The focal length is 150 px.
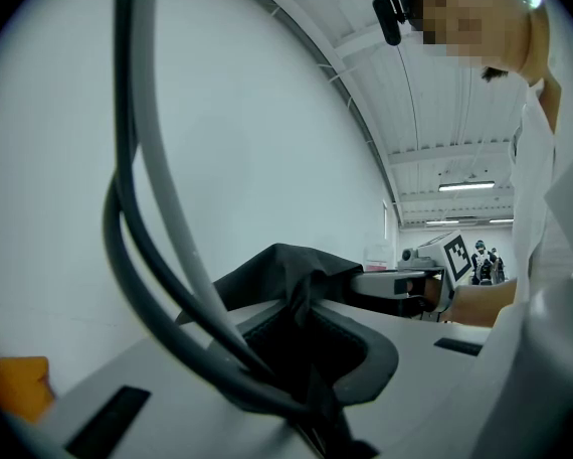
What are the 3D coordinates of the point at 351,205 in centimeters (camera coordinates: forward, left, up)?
(115.9, -52.6, 19.2)

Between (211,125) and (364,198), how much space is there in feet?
5.022

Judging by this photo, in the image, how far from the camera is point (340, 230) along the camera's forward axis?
97.7 centimetres

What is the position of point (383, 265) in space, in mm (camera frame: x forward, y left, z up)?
(1132, -818, -307)

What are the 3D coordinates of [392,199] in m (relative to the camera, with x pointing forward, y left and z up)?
(3.241, -2.625, 0.730)

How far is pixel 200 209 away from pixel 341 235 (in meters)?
0.868

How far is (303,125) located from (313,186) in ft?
1.116

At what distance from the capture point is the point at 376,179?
205.0 centimetres

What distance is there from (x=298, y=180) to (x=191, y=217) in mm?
467

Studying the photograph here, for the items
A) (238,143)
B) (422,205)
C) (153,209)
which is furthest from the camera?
(422,205)

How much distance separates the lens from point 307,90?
0.747 m

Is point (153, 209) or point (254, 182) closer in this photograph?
point (153, 209)

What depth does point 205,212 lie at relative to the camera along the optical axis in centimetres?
37.4

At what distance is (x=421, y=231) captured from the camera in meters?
4.558

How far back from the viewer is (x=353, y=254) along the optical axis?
3.830ft

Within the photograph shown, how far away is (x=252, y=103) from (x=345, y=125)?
3.626ft

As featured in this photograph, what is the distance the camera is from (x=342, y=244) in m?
1.001

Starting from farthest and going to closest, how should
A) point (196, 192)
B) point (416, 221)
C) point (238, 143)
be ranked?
point (416, 221), point (238, 143), point (196, 192)

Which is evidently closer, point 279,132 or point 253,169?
point 253,169

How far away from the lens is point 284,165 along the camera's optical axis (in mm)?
599

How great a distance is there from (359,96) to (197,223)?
170.0 cm

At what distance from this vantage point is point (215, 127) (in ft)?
1.251

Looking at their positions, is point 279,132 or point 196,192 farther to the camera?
point 279,132
